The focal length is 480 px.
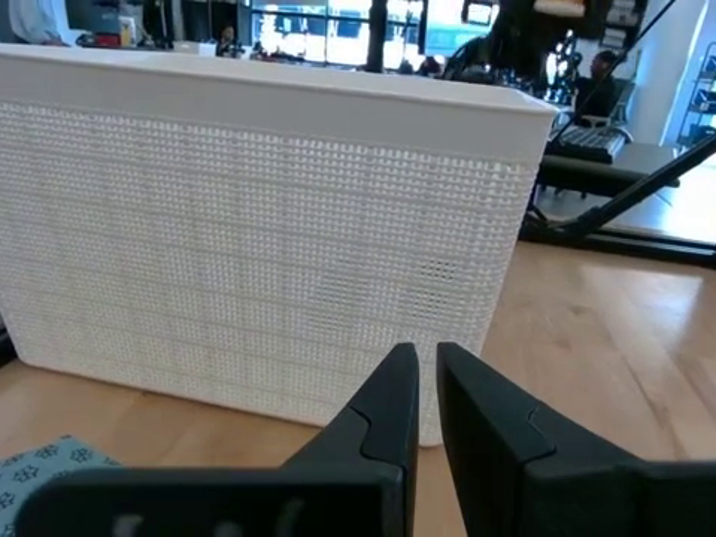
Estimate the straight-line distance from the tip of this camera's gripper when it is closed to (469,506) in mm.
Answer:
34

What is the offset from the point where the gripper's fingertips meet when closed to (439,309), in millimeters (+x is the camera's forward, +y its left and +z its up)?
(154, -30, -2)

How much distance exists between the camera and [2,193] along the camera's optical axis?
0.291 metres

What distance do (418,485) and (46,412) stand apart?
24.9cm

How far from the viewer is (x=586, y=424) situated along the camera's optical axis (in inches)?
13.85

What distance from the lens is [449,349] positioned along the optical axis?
101mm

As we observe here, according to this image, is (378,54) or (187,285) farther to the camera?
(378,54)

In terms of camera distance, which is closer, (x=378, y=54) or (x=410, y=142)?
(x=410, y=142)

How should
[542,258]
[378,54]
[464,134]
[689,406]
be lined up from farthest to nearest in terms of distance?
[378,54] → [542,258] → [689,406] → [464,134]

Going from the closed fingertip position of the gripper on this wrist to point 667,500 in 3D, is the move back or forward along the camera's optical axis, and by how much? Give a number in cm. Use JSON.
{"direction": "back", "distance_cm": 7.5}

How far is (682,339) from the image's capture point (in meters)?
0.483

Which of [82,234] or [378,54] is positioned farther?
[378,54]

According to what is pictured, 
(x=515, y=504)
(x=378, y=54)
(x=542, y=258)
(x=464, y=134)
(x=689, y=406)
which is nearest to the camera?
(x=515, y=504)

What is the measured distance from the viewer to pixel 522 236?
0.738m

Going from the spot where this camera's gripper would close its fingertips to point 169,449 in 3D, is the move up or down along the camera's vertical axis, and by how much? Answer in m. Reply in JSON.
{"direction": "down", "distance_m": 0.093}

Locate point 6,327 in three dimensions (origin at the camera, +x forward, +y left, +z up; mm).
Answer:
(349, 249, -42)

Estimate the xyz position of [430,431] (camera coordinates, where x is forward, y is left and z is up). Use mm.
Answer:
(309, -47, -106)

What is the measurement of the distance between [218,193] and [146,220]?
0.050 meters

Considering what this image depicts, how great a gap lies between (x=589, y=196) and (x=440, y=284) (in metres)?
0.913

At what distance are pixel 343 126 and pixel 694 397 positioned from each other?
0.376m

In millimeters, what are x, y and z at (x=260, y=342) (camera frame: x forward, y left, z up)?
(300, 60, -46)

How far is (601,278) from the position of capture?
622 mm

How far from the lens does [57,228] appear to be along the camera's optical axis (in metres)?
0.294

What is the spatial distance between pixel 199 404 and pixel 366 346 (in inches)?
5.49

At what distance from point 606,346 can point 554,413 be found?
447mm

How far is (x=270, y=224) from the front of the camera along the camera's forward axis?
0.852 ft

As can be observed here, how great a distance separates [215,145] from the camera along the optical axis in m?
0.245
